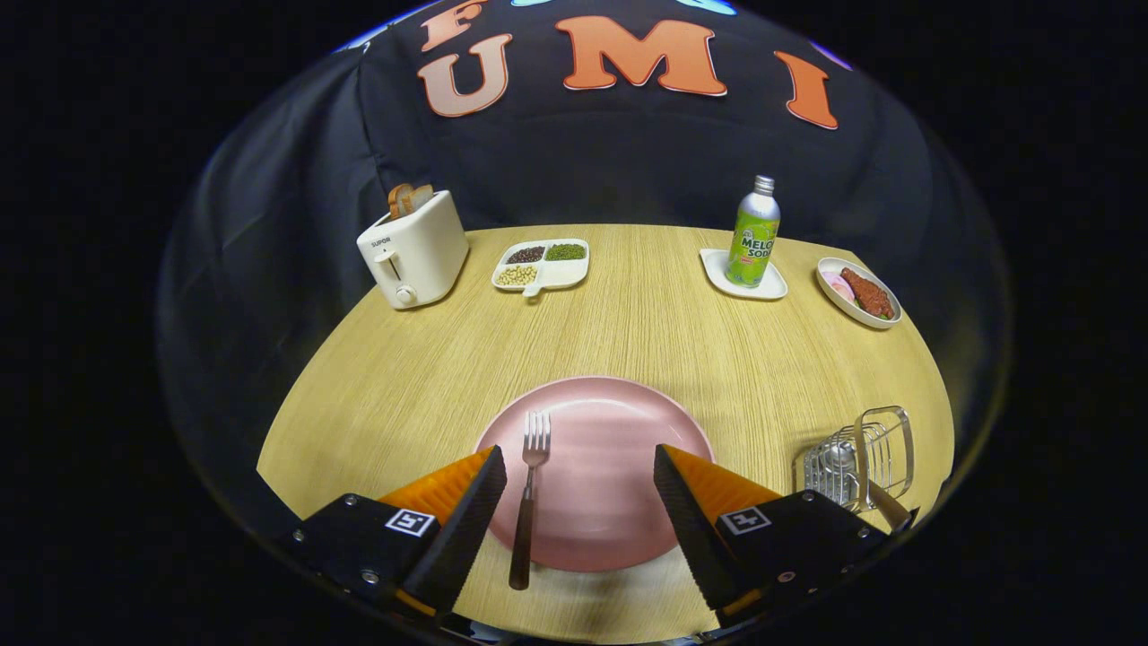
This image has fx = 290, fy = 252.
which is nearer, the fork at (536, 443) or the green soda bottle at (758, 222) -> the fork
